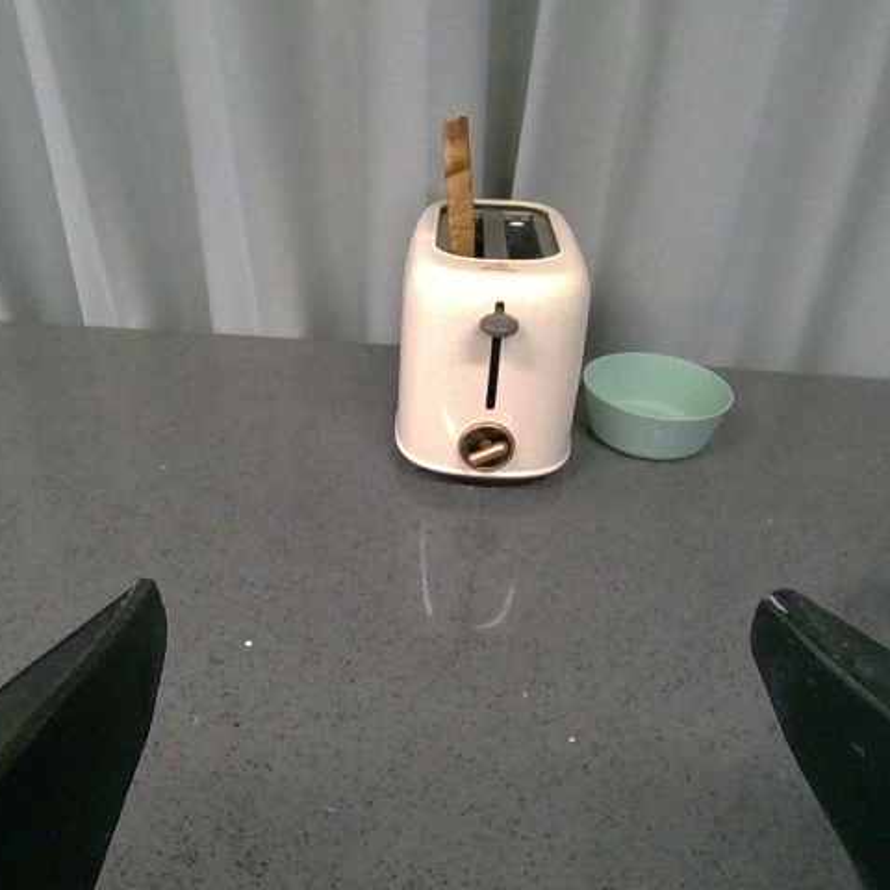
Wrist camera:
Along the gripper's axis, how far is the toaster at (494, 336) ahead of the jaws (centimetres)? Tell me briefly.
Answer: Looks like 36.9 cm.
How far should you strafe to line up with the toaster at (494, 336) (centimetres)? Tell me briefly.
Answer: Approximately 6.0 cm right.
